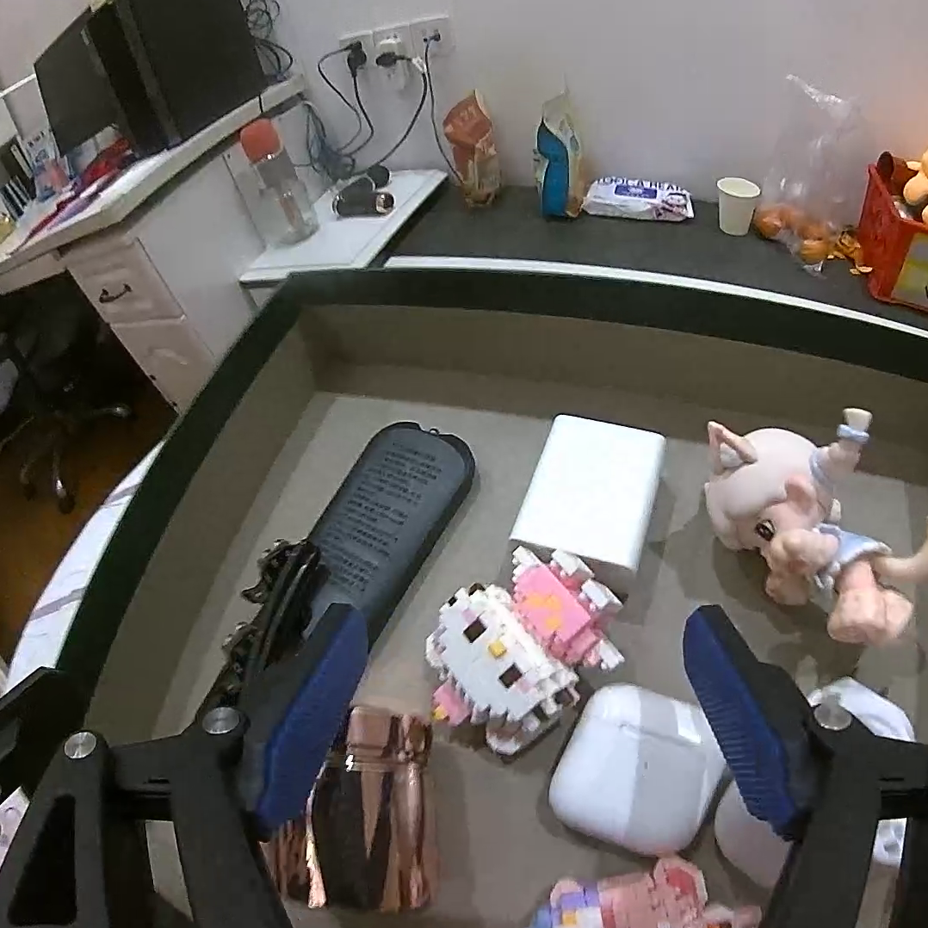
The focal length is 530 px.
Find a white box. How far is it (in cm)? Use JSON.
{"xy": [593, 499], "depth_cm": 16.1}
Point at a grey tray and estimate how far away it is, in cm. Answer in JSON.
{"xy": [645, 370], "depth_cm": 19.4}
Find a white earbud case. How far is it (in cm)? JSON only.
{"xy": [640, 775], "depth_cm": 11.8}
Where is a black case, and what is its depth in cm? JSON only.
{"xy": [395, 508], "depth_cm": 18.2}
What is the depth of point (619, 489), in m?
0.162
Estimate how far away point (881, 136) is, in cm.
61.4
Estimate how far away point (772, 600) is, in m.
0.158
